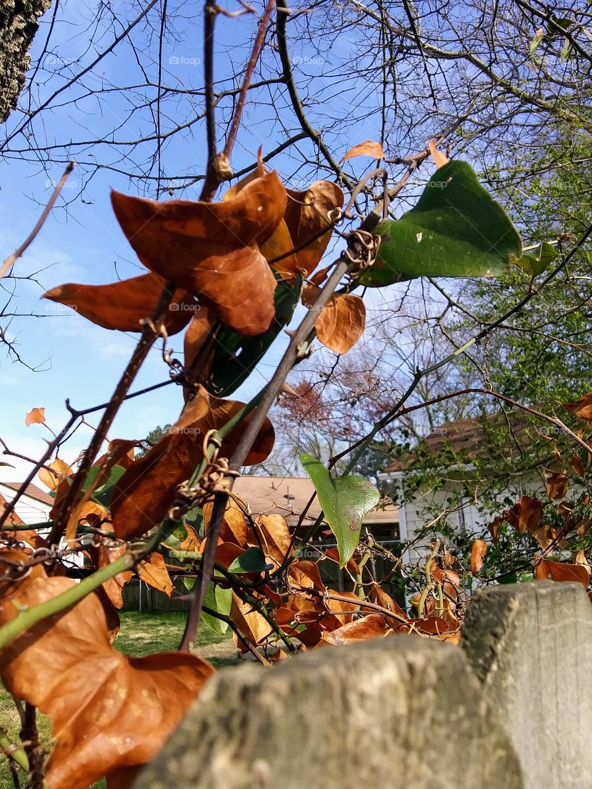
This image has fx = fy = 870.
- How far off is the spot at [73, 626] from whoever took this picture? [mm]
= 381
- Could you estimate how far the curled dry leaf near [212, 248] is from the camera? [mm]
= 404
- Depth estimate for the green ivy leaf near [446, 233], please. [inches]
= 18
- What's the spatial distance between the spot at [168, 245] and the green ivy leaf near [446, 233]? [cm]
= 15
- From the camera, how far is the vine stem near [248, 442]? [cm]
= 43
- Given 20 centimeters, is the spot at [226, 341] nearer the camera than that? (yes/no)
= no
